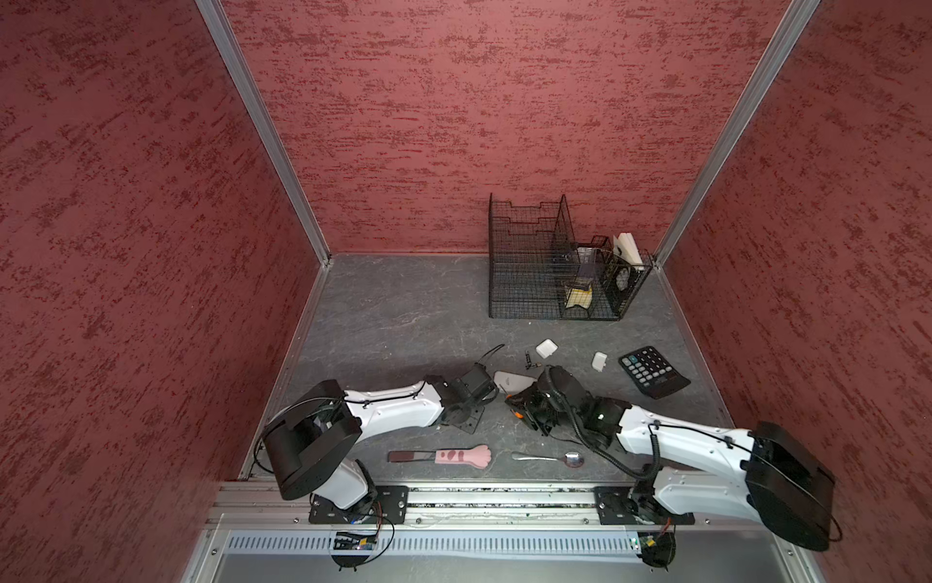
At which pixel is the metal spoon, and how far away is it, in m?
(573, 458), 0.800 m
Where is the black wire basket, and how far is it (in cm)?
(538, 269), 120.5 cm
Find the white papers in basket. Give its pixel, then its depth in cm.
(624, 245), 99.3 cm
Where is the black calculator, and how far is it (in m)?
(648, 368), 0.944 m
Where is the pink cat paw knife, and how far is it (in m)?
(480, 456), 0.795 m
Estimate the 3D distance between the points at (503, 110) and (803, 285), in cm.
76.9
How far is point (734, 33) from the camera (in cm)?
76.9
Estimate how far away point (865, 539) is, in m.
0.608
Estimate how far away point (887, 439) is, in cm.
57.8
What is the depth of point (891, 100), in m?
0.579
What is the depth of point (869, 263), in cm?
60.8
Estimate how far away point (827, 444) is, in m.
0.675
